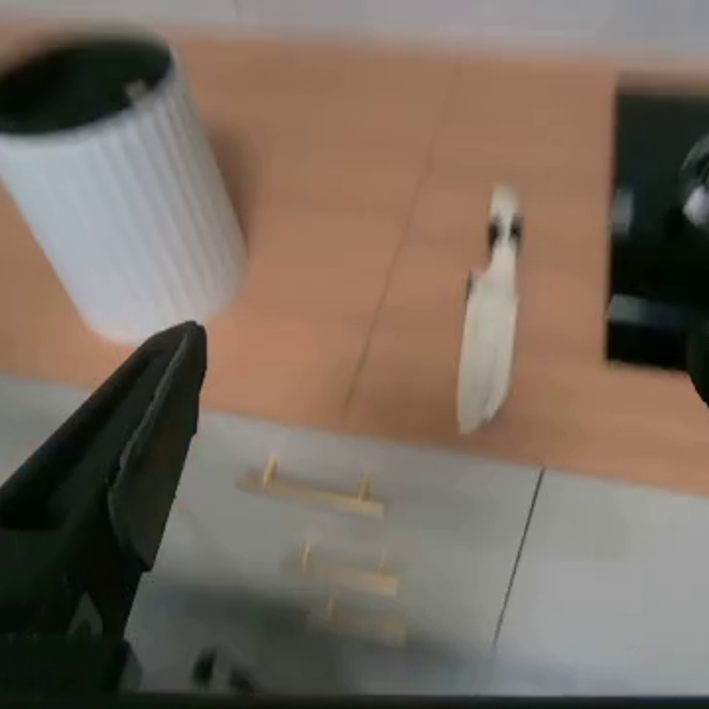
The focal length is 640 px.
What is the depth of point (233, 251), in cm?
55.9
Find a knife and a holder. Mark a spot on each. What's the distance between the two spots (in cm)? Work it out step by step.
Knife: at (489, 314), depth ~ 53.7 cm
Holder: at (113, 188), depth ~ 42.3 cm
Gap across the image ~ 27.5 cm
Depth gap = 53.7 - 42.3 = 11.4 cm
Straight-line distance = sqrt(gap across the image**2 + depth gap**2) = sqrt(27.5**2 + 11.4**2) = 29.8 cm
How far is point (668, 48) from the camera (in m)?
0.80
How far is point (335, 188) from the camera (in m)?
0.67
